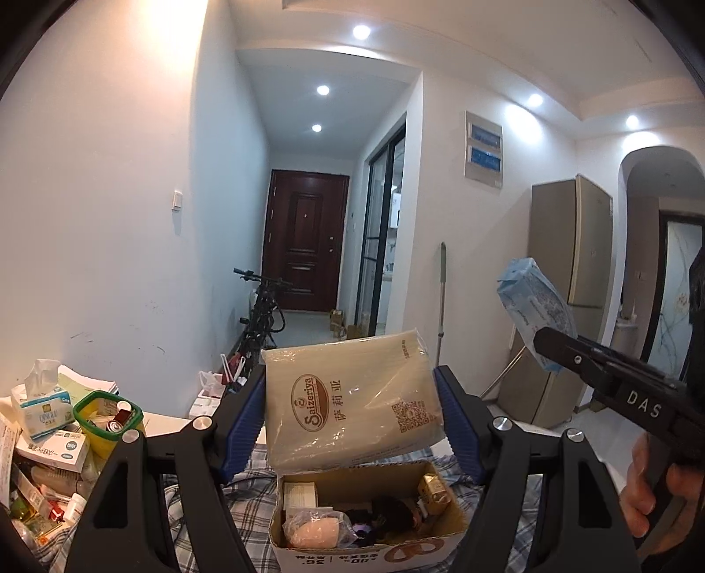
How far apart are the cream napkin pack at (353,406) and the spot at pixel (261,396) in real space, point to point in millimetres?
=> 36
Compute the depth of the spot at pixel (399,523) in camera coordinates. Measure in millimetres.
=> 257
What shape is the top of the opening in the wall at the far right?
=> A rounded arch
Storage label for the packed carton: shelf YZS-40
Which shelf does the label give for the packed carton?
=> The label gives shelf YZS-40 for the packed carton.
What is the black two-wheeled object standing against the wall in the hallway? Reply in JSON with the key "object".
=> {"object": "bicycle"}
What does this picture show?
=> A black gripper holds up a cream-coloured packet over an open cardboard box on a plaid cloth, in a white-walled home with a hallway leading to a dark door.
